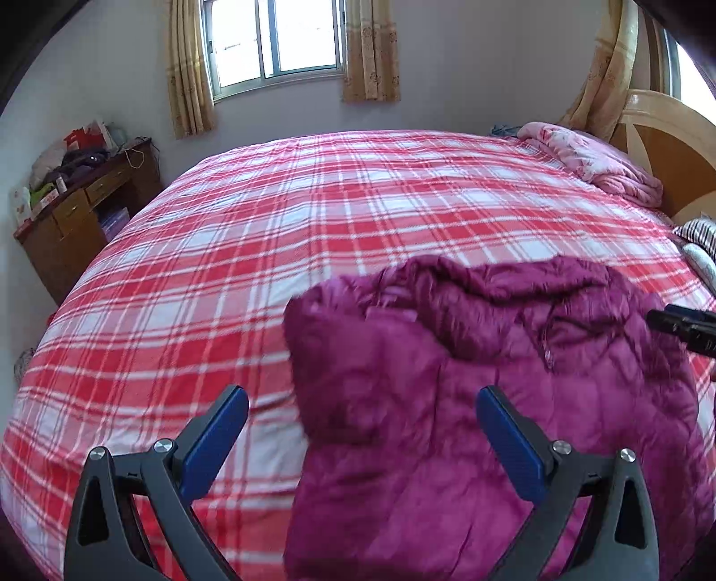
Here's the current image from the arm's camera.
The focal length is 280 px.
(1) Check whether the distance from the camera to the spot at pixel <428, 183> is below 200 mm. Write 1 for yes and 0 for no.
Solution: 0
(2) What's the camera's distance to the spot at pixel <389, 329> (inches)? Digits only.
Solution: 7.8
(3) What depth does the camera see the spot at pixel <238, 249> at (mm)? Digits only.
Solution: 352
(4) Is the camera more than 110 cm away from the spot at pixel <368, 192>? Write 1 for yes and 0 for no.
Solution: 0
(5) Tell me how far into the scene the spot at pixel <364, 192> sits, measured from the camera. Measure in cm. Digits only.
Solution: 45.4
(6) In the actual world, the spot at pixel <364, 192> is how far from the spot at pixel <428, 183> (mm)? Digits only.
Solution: 129
